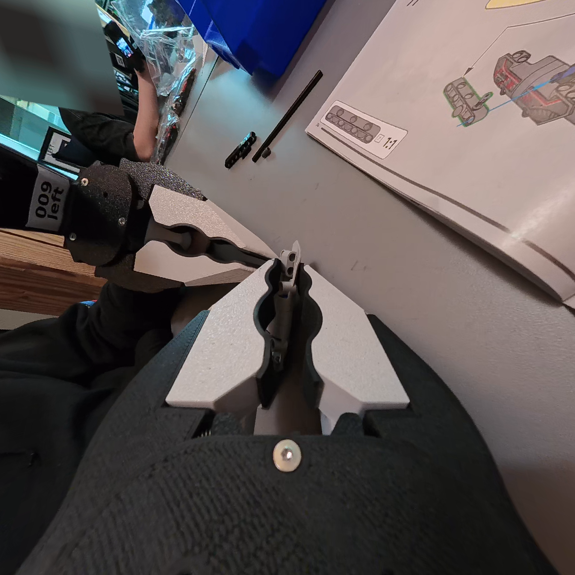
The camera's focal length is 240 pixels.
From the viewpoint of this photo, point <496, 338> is 8.6 centimeters away.
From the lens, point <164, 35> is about 60.7 centimeters away.
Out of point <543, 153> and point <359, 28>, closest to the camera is point <543, 153>.
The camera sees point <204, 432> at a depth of 6.1 centimeters.
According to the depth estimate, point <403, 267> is 11.6 centimeters from the camera.
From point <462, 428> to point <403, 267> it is 7.4 centimeters.
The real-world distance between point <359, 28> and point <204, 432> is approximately 27.9 centimeters.
